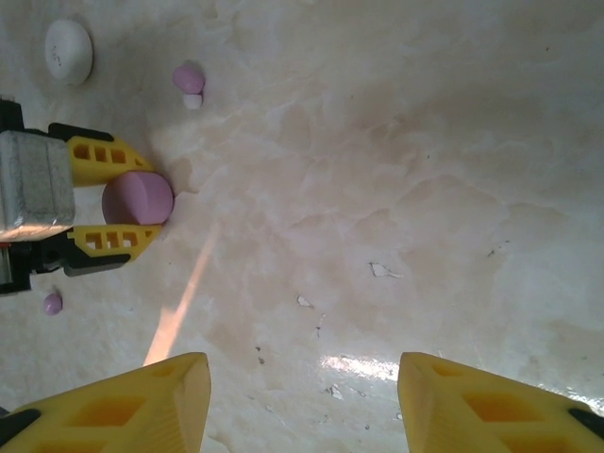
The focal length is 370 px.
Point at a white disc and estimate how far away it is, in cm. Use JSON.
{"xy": [68, 44], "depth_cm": 28.9}
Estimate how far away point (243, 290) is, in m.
0.239
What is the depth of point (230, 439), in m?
0.263
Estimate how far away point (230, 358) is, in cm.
25.3
